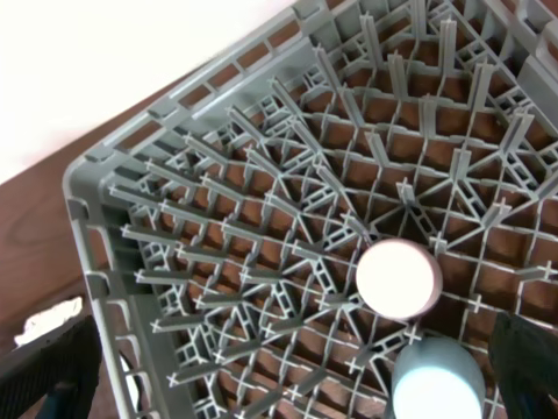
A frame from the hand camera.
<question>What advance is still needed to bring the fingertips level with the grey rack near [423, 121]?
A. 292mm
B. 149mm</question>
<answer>A. 292mm</answer>
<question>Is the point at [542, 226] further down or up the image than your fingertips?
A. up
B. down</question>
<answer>A. up</answer>
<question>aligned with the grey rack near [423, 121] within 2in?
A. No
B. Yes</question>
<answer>A. No</answer>
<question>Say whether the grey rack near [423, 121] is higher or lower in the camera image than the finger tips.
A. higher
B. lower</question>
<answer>A. higher</answer>
